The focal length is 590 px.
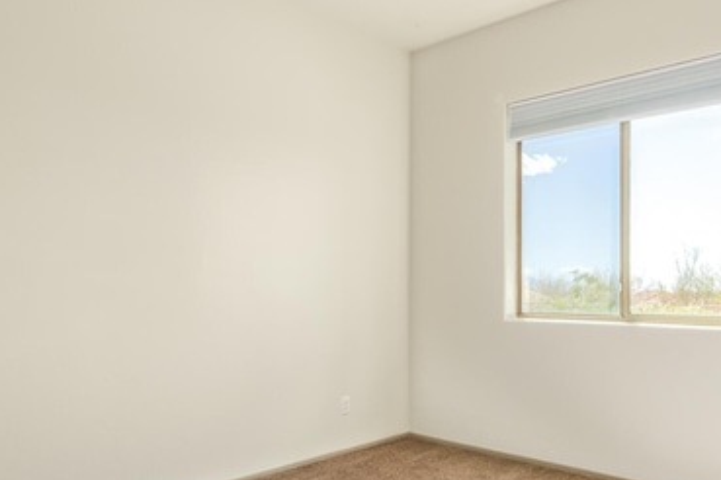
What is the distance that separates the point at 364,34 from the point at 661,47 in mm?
1934

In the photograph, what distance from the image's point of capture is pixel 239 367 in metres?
3.34

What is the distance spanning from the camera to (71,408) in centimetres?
267

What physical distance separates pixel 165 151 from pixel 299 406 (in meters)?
1.73

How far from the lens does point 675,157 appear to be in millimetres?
3397

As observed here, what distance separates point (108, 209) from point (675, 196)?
3066mm

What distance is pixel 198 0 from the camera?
3319 millimetres

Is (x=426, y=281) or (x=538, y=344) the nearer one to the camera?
(x=538, y=344)

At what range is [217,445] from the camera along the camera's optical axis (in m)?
3.21

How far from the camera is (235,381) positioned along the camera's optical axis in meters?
3.32

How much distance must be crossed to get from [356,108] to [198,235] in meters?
1.58

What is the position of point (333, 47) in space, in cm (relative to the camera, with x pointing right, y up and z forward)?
(-18, 128, 406)

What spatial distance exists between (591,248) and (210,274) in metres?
2.35

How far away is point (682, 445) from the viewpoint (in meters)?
3.09

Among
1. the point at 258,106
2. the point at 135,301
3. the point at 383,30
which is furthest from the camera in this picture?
the point at 383,30

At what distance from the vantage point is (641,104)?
136 inches

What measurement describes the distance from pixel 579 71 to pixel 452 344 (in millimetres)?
1976

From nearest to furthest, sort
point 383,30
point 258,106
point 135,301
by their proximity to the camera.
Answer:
1. point 135,301
2. point 258,106
3. point 383,30

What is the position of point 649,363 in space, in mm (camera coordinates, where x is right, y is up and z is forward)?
(1633, -707, 3255)

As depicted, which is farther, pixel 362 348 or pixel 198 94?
pixel 362 348

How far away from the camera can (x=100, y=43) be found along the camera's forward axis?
2.90 m

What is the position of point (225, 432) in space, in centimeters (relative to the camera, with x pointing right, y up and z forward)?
(-76, -109, 325)
